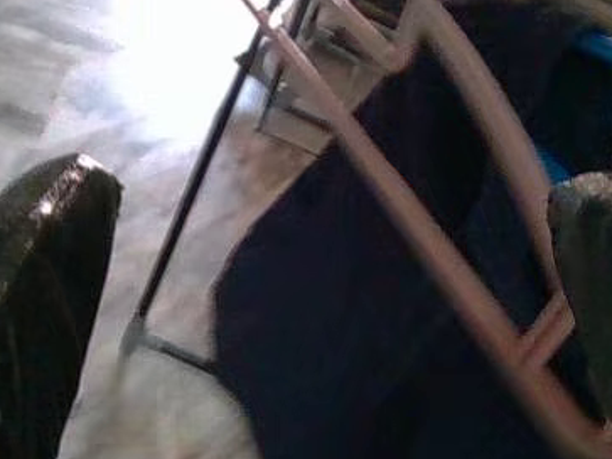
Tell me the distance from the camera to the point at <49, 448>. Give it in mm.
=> 77
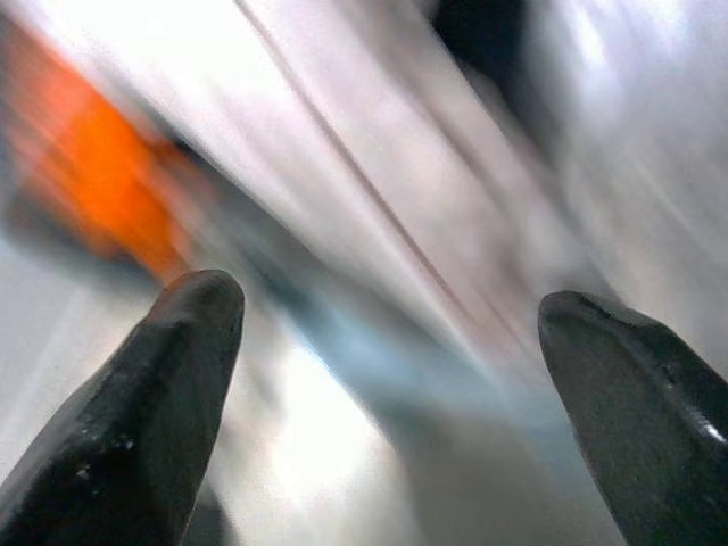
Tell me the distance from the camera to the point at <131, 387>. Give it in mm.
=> 60
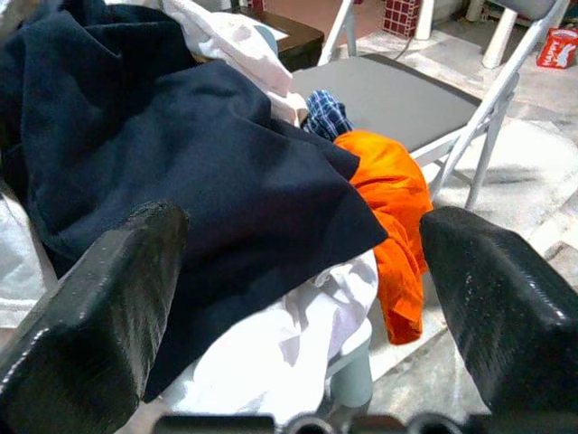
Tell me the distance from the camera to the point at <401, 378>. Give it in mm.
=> 782
